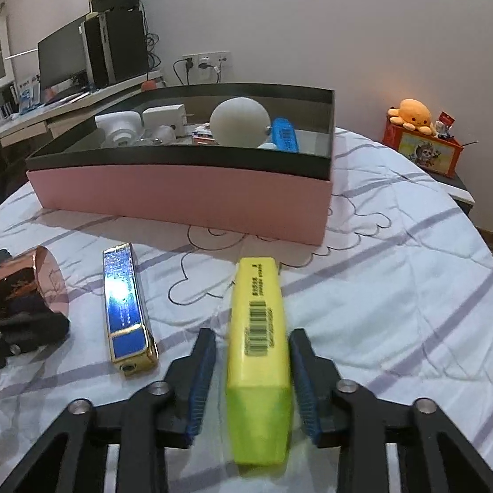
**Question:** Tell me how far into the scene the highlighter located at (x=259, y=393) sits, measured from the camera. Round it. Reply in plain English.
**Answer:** Depth: 9 cm.

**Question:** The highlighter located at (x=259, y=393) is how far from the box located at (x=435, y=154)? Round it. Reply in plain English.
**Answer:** That's roughly 120 cm.

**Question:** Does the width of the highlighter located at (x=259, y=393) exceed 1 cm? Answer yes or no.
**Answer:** yes

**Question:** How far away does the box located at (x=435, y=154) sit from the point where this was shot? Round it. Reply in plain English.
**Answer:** 86 cm or so.

